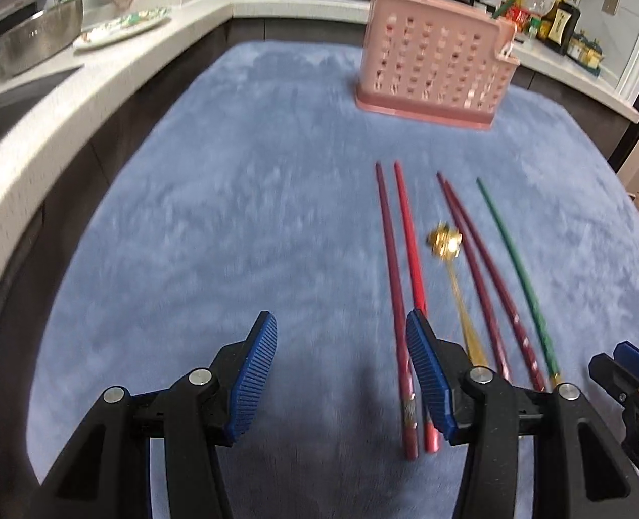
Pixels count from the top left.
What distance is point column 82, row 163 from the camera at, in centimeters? The depth is 25.8 centimeters.
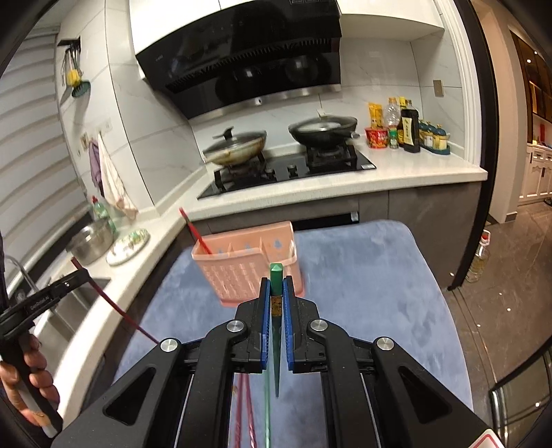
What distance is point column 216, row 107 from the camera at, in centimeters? The depth is 101.5 centimeters.
